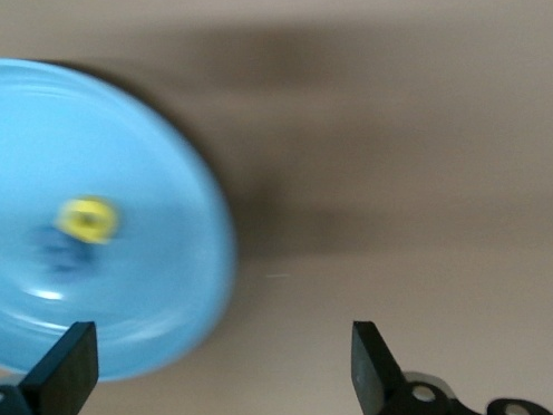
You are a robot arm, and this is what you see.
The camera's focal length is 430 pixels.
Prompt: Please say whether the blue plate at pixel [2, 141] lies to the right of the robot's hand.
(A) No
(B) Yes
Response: A

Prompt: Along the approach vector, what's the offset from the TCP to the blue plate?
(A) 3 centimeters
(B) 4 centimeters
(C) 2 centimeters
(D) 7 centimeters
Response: D

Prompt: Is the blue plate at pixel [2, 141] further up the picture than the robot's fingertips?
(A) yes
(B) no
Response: A

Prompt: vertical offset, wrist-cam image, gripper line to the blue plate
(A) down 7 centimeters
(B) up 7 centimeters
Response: B

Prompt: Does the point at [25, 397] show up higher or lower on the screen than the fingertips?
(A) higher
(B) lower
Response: B

